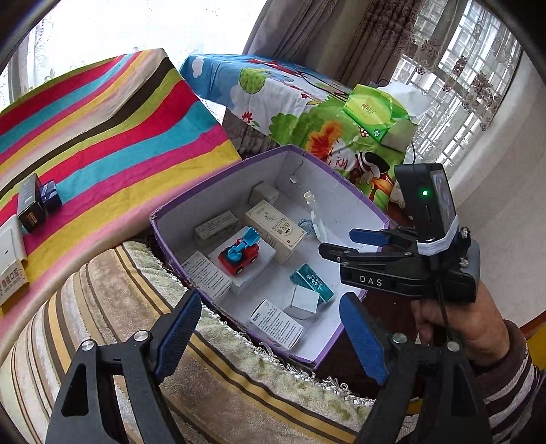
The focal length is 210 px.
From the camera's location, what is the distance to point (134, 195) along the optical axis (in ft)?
0.75

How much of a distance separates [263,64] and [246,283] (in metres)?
0.65

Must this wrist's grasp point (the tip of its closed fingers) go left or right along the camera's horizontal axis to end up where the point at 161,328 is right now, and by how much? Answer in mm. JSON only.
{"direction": "left", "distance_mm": 45}

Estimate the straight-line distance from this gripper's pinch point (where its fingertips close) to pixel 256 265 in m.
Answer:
0.17

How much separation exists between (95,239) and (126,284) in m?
0.10

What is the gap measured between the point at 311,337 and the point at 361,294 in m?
0.10

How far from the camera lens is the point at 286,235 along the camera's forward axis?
327mm

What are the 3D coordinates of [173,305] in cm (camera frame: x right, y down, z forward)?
(-6.9, 5.0, 13.3)

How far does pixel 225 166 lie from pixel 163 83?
24.4cm

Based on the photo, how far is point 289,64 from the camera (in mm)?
681

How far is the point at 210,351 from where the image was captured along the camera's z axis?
111 millimetres

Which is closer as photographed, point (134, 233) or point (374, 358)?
point (374, 358)

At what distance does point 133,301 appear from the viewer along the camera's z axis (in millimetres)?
119

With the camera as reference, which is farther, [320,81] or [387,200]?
[320,81]

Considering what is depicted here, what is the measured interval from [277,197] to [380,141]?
0.22 meters

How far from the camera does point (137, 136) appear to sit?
0.30 m

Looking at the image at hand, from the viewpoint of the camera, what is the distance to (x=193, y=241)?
32.0 cm

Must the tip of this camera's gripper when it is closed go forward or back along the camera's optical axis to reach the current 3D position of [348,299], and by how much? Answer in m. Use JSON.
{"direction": "back", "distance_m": 0.031}

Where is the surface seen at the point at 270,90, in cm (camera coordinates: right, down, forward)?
(0.2, -32.1, 38.5)

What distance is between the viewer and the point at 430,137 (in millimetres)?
1114

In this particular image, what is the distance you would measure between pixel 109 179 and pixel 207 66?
0.44 m

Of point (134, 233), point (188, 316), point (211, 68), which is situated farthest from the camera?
point (211, 68)

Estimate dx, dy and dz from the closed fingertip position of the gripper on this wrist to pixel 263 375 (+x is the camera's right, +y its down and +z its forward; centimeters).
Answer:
(-0.3, 5.3, -2.0)

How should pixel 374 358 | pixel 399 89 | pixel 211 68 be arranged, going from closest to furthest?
pixel 374 358 → pixel 399 89 → pixel 211 68

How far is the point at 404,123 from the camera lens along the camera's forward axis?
0.892ft

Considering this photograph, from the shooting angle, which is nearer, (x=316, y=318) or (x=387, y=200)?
(x=316, y=318)

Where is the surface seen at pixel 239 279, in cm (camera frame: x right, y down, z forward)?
(-4.0, 6.1, 28.2)
